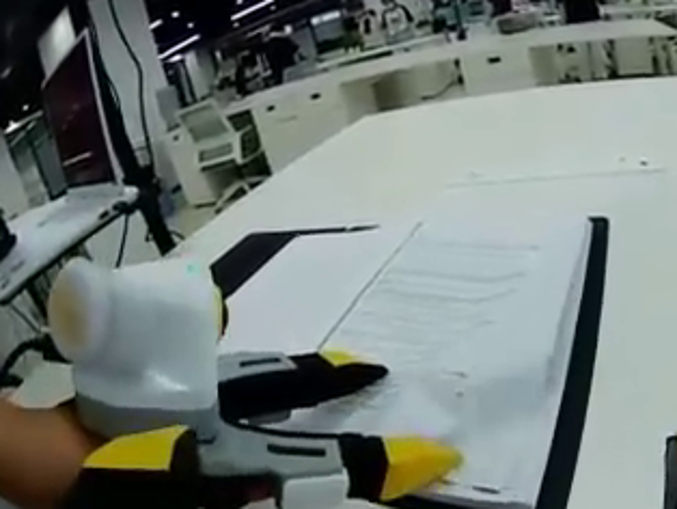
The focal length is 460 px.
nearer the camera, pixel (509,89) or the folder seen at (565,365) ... folder seen at (565,365)
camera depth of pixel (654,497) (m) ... 0.16
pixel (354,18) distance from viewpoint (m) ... 5.39
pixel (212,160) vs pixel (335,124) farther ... pixel (212,160)
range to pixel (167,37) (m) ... 5.31
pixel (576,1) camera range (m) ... 3.38
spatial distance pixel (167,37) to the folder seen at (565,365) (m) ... 6.37
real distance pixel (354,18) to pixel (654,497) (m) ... 6.13
